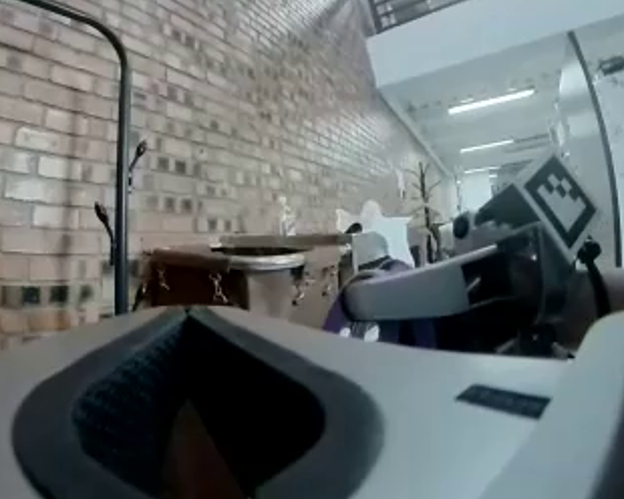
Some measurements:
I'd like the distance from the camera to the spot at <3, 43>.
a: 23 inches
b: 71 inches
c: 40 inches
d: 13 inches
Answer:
d: 13 inches
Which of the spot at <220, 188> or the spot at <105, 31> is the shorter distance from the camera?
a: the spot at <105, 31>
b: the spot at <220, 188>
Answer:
a: the spot at <105, 31>
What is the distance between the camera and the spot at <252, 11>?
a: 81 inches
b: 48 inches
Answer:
b: 48 inches
